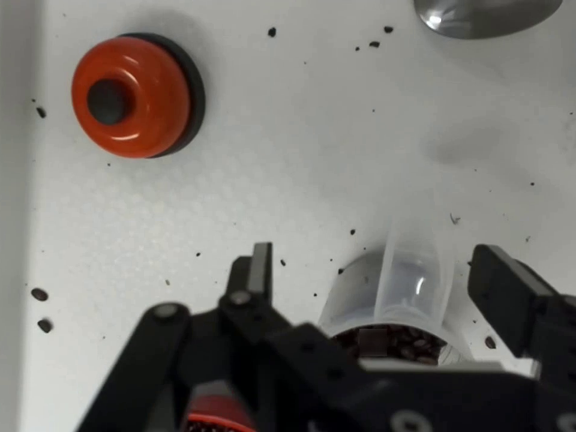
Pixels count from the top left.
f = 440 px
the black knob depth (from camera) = 22.3 cm
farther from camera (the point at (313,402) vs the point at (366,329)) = The point at (366,329)
